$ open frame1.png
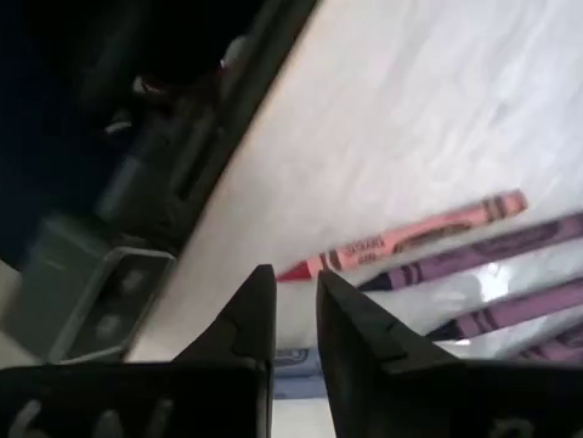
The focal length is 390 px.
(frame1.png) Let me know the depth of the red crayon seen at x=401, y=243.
0.175 m

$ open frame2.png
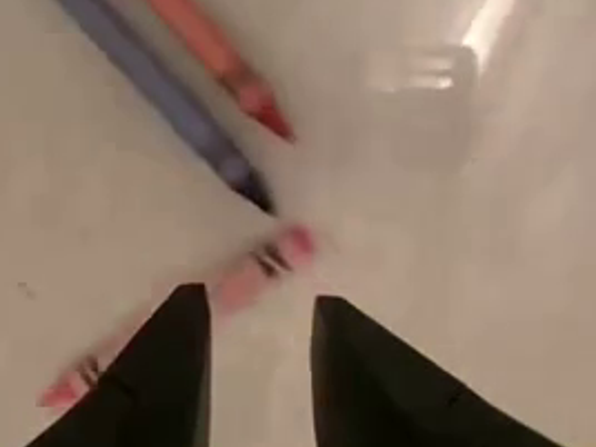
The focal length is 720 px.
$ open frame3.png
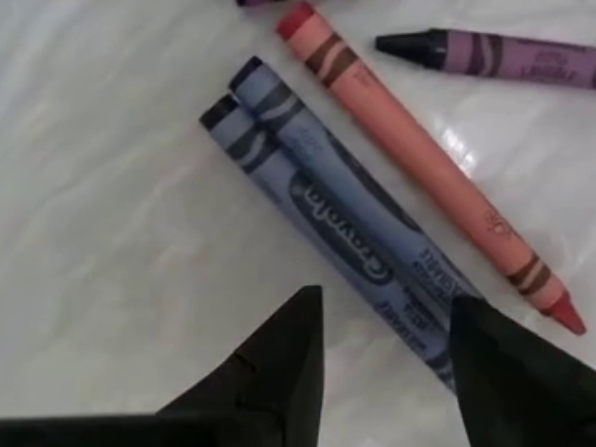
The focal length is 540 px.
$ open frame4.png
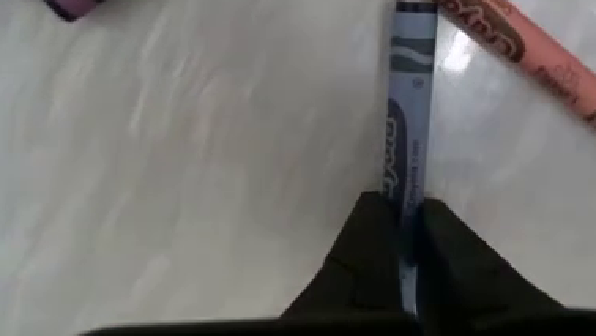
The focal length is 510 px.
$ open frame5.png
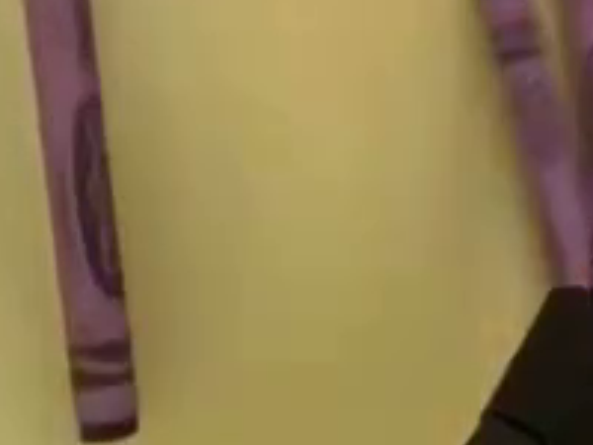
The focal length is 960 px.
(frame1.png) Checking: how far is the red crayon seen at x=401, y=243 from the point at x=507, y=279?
0.044 m

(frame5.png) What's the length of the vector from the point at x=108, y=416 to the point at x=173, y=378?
0.014 m

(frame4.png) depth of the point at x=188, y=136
0.108 m

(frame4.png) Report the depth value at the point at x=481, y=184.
0.114 m

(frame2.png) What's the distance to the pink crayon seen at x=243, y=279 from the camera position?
0.221 m

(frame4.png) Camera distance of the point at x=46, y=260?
0.115 m

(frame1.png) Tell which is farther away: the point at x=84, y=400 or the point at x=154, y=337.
the point at x=154, y=337

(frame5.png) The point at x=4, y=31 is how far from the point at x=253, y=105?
0.039 m

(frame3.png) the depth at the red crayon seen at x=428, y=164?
0.118 m

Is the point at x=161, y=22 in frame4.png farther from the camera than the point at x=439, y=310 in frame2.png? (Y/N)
N

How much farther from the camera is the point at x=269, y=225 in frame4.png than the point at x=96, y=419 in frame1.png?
0.079 m

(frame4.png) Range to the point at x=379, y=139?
0.109 m

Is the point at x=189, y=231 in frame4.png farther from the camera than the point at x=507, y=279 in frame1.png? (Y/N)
N

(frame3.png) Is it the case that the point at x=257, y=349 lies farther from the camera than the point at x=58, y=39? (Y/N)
N

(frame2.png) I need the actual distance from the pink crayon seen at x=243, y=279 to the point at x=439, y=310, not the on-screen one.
0.060 m

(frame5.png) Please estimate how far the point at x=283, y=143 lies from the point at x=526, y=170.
0.041 m

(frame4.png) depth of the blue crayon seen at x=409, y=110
0.100 m

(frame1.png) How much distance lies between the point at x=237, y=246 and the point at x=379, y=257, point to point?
0.064 m

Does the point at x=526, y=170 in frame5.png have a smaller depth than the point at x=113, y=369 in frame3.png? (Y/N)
N

